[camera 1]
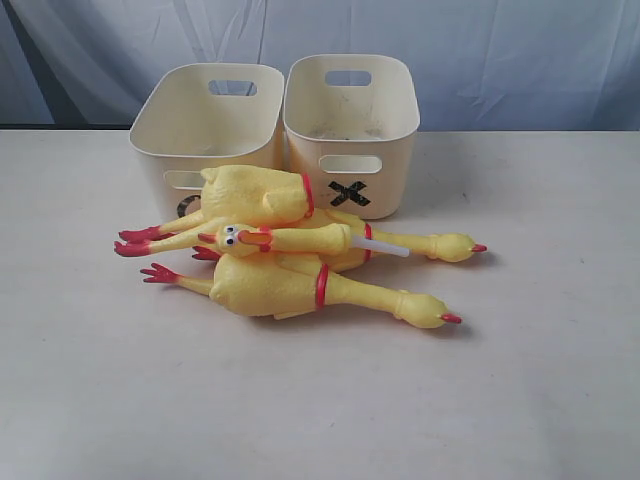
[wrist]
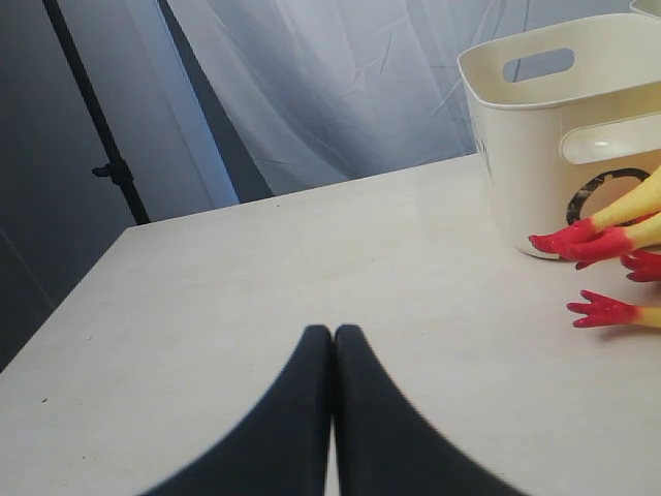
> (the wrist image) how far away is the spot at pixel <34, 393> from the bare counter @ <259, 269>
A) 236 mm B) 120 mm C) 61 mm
A
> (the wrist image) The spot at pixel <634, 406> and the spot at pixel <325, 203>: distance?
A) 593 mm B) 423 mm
B
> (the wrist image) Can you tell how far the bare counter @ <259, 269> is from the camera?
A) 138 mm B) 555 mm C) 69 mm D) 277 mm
B
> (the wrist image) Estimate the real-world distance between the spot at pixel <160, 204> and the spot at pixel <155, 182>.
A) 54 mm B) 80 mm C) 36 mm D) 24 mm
A
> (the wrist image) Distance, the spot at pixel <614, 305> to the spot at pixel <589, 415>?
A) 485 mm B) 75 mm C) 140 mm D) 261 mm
B
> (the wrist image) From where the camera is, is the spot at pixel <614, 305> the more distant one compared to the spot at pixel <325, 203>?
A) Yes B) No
B
